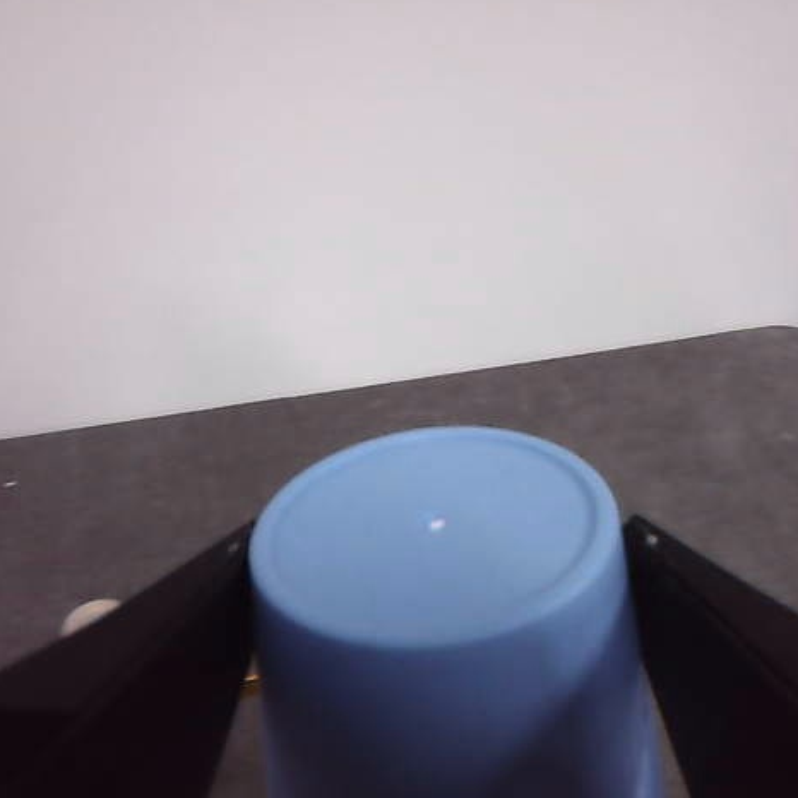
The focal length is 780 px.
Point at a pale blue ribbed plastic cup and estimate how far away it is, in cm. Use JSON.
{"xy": [449, 639], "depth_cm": 9.4}
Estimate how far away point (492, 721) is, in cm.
9.7
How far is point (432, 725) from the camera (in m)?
0.096
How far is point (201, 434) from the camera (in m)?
0.596
